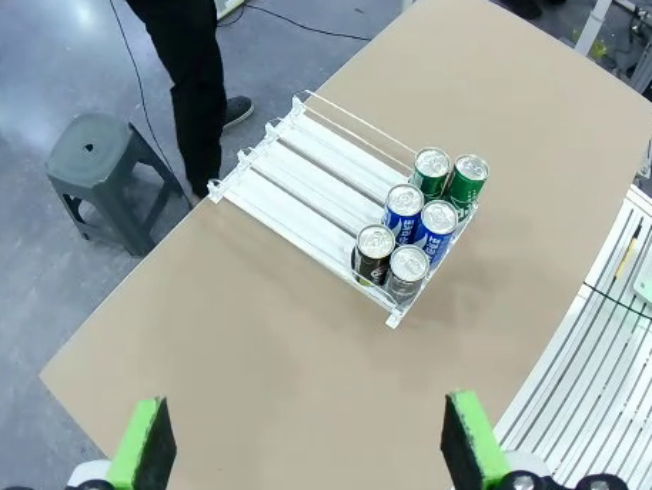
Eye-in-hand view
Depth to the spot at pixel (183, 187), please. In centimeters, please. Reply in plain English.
The range from the camera to the spot at pixel (183, 187) is 186.9 cm.
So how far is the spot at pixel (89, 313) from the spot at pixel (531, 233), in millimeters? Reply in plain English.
The real-world distance between the spot at pixel (89, 313) and the spot at pixel (531, 233) is approximately 1497 mm.
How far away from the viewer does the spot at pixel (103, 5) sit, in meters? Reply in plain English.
The z-distance from the camera to the spot at pixel (103, 5) is 2.368 m.
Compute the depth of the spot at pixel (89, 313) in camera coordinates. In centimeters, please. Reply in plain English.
In camera coordinates, the spot at pixel (89, 313) has a depth of 168.9 cm.
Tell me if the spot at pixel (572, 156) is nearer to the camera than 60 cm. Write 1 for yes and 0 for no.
0
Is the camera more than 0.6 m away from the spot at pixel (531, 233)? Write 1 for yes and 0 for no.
1
